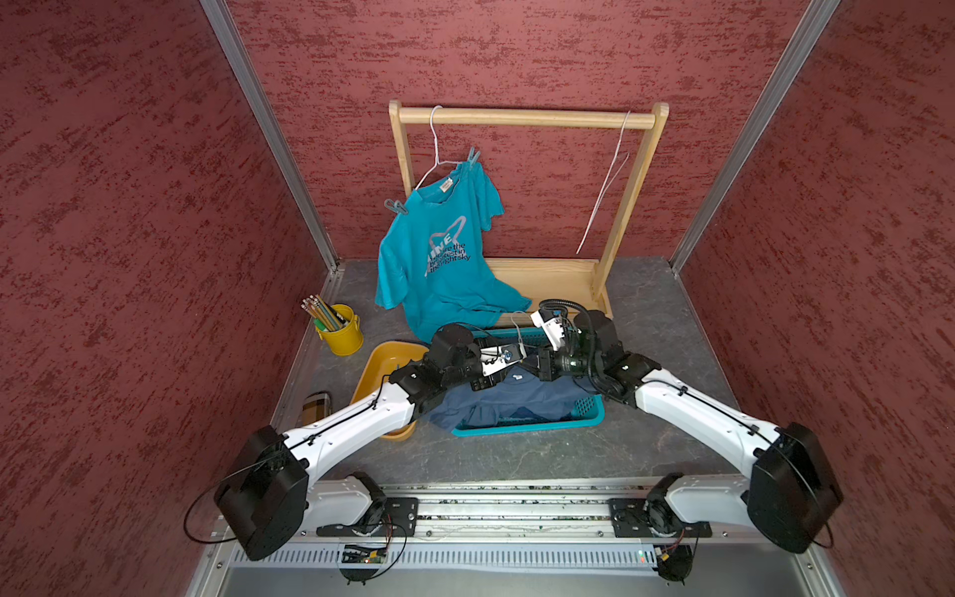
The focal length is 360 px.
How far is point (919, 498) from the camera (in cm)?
56.6
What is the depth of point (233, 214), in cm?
78.9
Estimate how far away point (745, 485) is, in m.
0.51
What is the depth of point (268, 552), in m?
0.43
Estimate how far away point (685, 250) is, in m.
1.21
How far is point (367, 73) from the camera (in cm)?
81.0
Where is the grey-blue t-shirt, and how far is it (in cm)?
(455, 406), 78.8 cm
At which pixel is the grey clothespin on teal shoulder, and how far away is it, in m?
(397, 207), 0.713 m
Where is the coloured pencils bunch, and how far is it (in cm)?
(327, 318), 92.6 cm
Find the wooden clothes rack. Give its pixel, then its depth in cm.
(579, 287), 114.8 cm
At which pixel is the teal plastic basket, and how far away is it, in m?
(591, 409), 0.841 m
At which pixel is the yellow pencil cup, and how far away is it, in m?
(346, 340), 0.954 m
